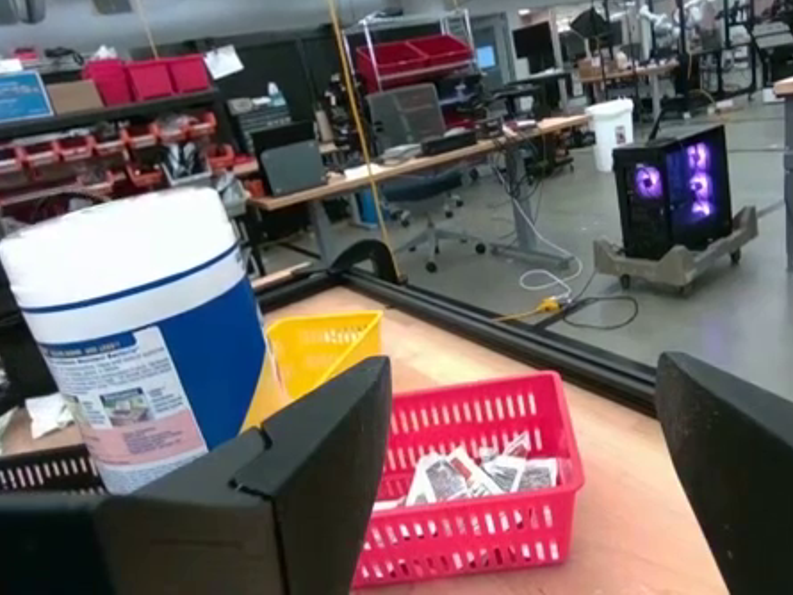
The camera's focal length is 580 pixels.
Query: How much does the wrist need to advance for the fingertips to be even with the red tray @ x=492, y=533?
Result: 0.140 meters.
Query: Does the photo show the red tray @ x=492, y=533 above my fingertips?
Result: No.
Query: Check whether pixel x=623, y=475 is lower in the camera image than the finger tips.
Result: Yes.
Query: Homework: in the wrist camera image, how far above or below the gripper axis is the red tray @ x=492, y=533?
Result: Down 0.176 meters.
